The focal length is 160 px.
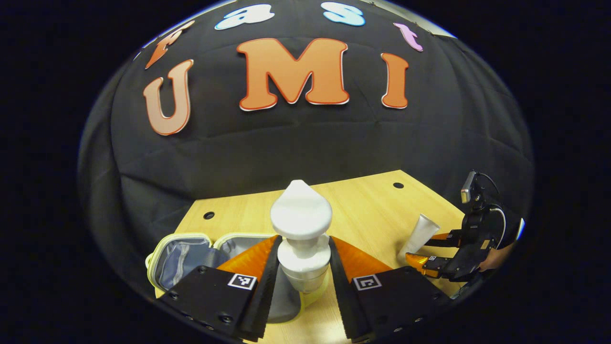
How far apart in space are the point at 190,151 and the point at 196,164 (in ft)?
0.224

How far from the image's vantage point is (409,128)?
63.9 cm

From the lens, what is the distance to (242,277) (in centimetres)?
6.3

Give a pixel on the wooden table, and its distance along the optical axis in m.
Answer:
[363, 215], 0.492 m

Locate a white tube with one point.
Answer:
[420, 234]

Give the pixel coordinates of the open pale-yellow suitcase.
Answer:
(179, 253)

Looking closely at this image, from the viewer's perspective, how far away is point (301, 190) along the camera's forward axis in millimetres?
106

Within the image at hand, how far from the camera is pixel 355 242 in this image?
38.4cm

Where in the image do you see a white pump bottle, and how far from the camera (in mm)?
(300, 229), 81 mm

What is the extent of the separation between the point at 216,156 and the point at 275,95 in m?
0.343

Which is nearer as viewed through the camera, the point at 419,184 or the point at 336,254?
the point at 336,254

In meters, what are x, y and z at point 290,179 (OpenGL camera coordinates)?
(-0.064, -0.025, -0.673)

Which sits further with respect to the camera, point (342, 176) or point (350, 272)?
point (342, 176)

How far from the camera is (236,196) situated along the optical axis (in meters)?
0.679

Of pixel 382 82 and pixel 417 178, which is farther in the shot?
pixel 417 178

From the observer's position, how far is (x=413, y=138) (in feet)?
2.245

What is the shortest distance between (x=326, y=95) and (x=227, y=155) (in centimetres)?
44.3

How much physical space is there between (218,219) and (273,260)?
1.856ft

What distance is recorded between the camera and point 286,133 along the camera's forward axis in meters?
0.538

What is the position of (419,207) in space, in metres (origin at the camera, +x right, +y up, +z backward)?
(0.448, -0.148, -0.465)

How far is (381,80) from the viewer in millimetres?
456
